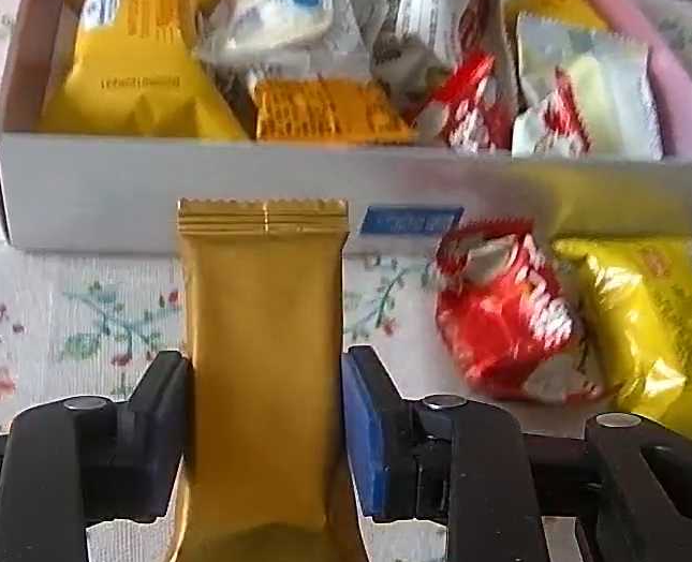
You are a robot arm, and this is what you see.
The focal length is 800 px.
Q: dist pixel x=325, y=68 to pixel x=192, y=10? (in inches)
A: I get 2.1in.
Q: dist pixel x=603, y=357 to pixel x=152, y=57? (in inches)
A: I get 6.7in.
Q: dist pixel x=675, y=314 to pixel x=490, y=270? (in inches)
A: I get 2.5in.
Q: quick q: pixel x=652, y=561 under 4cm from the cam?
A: no
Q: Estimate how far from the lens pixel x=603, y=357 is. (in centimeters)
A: Depth: 24.6cm.
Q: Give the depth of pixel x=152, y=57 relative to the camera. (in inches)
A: Somewhere near 9.3in.
